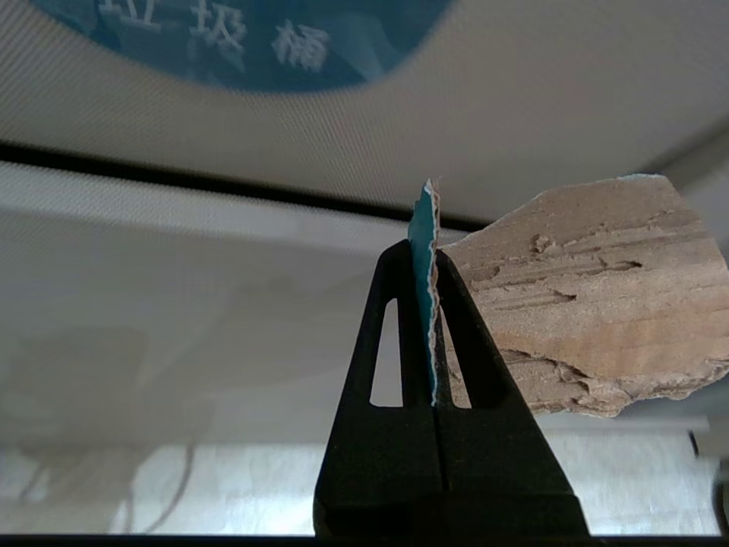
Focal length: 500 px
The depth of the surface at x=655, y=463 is 888 millimetres.
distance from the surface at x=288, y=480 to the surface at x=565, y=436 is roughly 490 millimetres
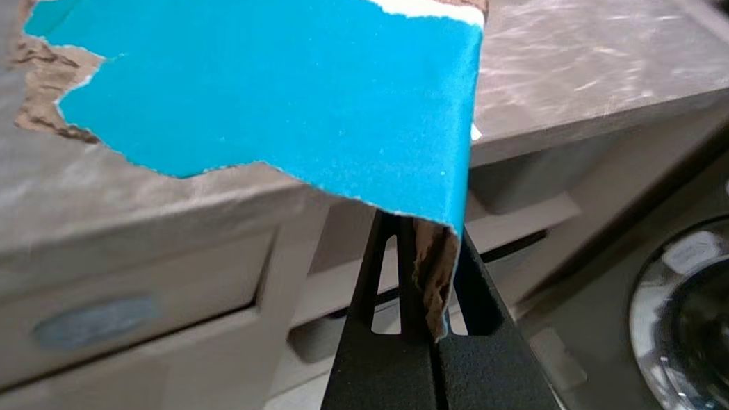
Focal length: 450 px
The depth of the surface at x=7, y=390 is 384 millimetres.
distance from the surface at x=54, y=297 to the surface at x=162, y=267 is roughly 69 millimetres
